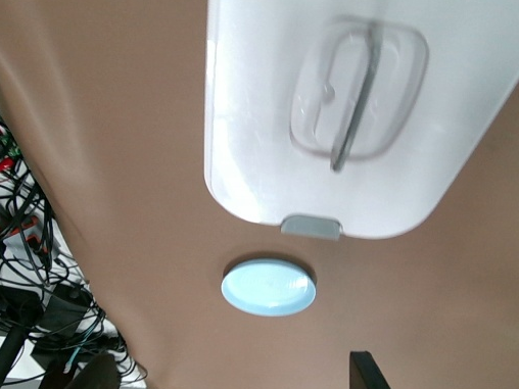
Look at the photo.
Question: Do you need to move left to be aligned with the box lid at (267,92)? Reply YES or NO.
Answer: NO.

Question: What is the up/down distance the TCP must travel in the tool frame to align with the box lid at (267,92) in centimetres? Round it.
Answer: Up: 14 cm.

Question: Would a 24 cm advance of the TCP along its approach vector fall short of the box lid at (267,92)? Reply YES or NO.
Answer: NO.

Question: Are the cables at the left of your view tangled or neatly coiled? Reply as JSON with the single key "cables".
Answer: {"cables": "tangled"}

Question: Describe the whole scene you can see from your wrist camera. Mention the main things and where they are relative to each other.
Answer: A large, translucent white lid-like object with a handle lies at the top of a plain brown surface, with a small light blue round object below it. At the left, past the edge of the brown surface, there is a tangle of dark cables. A dark piece, probably part of the gripper, pokes in at the bottom right.

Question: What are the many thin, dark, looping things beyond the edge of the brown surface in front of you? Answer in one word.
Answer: Cables

